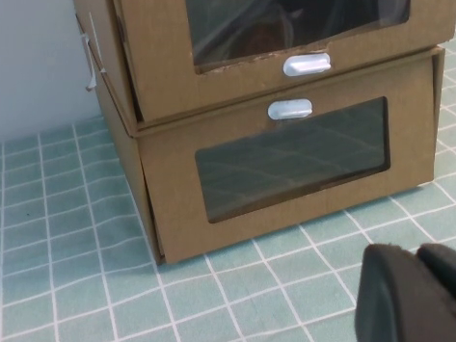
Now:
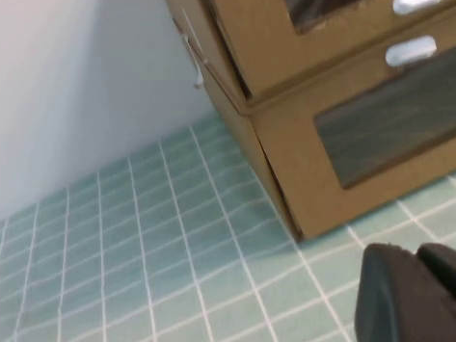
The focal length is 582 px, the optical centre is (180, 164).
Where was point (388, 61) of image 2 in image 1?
[269, 114]
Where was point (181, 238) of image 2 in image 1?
[45, 241]
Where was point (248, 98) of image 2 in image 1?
[139, 122]
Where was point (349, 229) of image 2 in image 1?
[207, 261]
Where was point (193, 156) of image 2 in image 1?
[71, 157]
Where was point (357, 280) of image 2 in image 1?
[206, 311]
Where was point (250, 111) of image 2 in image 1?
[138, 134]
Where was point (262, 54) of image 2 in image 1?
[160, 85]
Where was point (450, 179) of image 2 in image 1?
[301, 229]
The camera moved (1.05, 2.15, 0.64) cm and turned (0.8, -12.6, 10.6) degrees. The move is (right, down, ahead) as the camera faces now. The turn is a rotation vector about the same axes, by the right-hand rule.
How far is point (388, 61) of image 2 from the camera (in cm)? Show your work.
In image 1: (269, 114)
Lens distortion: small
With the camera's turn undone = (269, 114) rotated by (-0.8, 12.6, -10.6) degrees = (395, 91)
Parallax in y = 91 - 61 = 30 px
Pixels from centre = 91 - 164 = -73 px
Depth = (focal length * move down - pixels from centre * move ahead) / parallax = (582 * 2.15 - (-73) * 0.64) / 30 = (1251.3 - (-46.72)) / 30 = 1298.02 / 30 = 43.3 cm
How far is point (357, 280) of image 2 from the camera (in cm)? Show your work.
In image 1: (206, 311)
Lens distortion: small
With the camera's turn undone = (206, 311) rotated by (-0.8, 12.6, -10.6) degrees = (366, 306)
Parallax in y = 306 - 280 = 26 px
Pixels from centre = 306 - 164 = 142 px
Depth = (focal length * move down - pixels from centre * move ahead) / parallax = (582 * 2.15 - 142 * 0.64) / 26 = (1251.3 - 90.88) / 26 = 1160.42 / 26 = 44.6 cm
